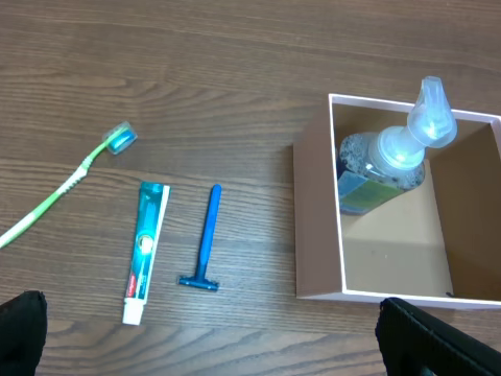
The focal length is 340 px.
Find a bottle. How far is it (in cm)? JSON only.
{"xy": [381, 157], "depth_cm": 29.0}
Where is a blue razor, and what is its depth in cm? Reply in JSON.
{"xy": [197, 281], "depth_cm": 33.9}
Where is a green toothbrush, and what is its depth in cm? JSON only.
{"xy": [119, 139], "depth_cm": 38.1}
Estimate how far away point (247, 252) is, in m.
0.367
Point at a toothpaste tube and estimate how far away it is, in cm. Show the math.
Position in the image: (153, 192)
Opposite edges: (135, 324), (155, 183)
Span in pixels = sqrt((155 - 135)^2 + (324 - 183)^2) = 142 px
Actual span ≈ 14.4 cm
Distance = focal length * actual span / span in pixels = 340 * 14.4 / 142 = 34.5 cm
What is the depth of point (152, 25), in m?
0.460
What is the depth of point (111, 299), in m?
0.334
